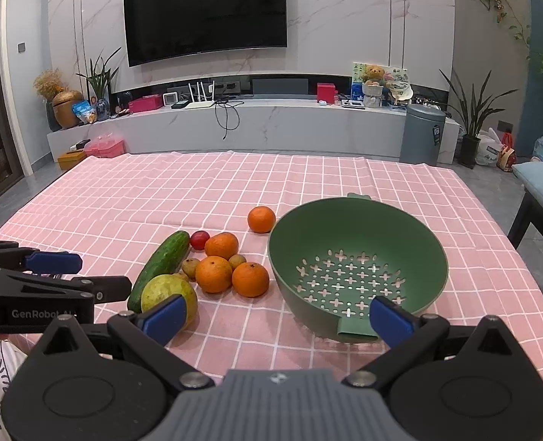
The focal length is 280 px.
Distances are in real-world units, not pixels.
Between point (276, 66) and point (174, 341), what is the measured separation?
1.90 metres

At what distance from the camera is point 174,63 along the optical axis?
1.81 meters

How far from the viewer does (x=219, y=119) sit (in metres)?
1.78

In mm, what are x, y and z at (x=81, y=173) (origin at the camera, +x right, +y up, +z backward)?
(-578, 145, -715)

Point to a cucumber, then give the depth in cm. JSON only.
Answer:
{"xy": [162, 263], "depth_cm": 33.9}

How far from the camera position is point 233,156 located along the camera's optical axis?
707 mm

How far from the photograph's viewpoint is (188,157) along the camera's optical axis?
72.6cm

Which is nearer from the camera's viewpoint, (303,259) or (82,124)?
(303,259)

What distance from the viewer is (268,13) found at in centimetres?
145.3

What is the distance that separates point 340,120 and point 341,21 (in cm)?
70.1

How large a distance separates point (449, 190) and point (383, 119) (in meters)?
1.24

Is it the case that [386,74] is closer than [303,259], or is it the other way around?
[303,259]

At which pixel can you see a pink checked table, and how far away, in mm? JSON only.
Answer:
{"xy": [131, 206], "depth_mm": 527}

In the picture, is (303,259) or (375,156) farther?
(375,156)

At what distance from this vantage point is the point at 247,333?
0.29 meters

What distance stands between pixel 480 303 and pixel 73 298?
0.42 meters

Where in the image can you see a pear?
(162, 291)

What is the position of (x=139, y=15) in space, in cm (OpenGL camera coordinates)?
(-97.2, 149.6, -149.4)

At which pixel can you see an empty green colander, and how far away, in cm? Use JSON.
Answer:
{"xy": [427, 248], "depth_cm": 28.8}

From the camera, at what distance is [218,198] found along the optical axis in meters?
0.53

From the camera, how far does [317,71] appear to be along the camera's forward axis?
173.3 cm
